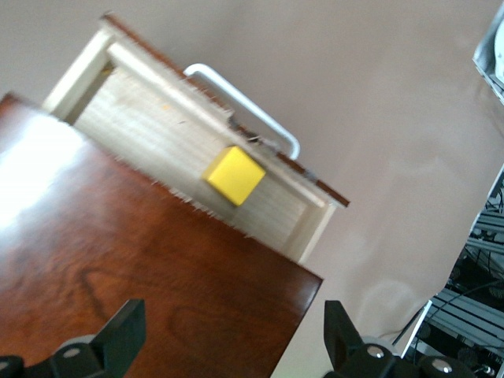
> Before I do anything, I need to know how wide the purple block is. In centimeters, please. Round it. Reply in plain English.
There isn't a purple block in this view.
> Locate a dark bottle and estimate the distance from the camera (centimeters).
I can't answer that: there isn't a dark bottle in the photo.
> Determine whether the block is wider than 8 cm.
No
